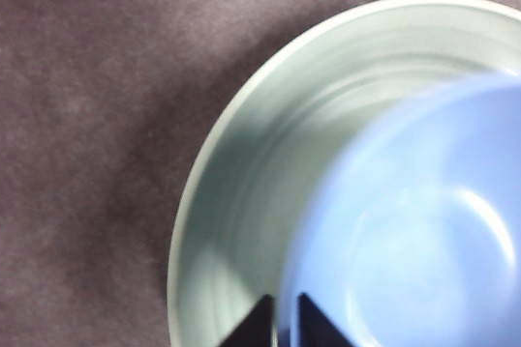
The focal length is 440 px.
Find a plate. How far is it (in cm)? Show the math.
Pixel: (251, 183)
Opposite edges: (170, 257), (512, 9)
Apparent size = √((512 - 170)² + (257 - 9)²) = 422 px
True size ≈ 16.5 cm
Depth = focal length × true size / apparent size = 440 × 16.5 / 422 = 17.2 cm
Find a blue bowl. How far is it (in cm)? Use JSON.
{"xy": [434, 259], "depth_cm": 16.1}
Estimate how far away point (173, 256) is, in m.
0.151
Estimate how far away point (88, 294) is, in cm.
15.2
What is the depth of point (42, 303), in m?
0.149
